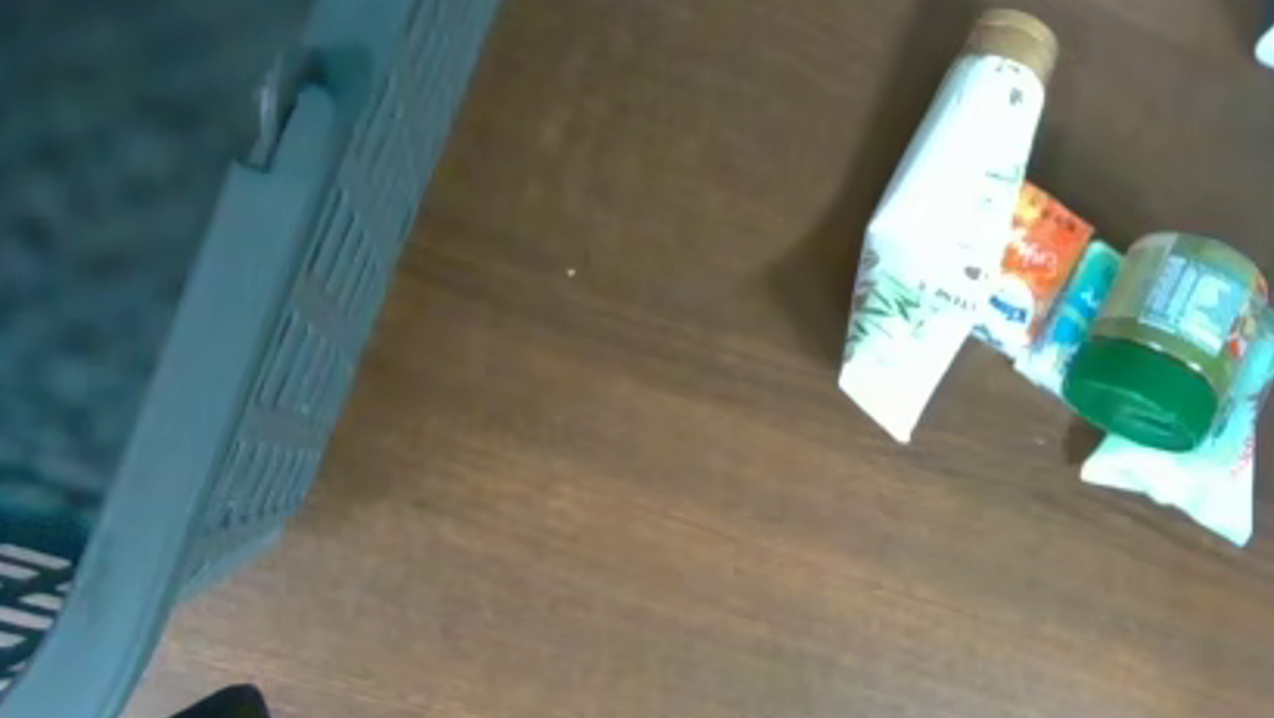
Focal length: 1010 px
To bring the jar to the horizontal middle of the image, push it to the left.
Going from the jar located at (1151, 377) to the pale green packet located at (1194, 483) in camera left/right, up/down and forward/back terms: 38 millimeters right, 50 millimeters down and 47 millimeters forward.
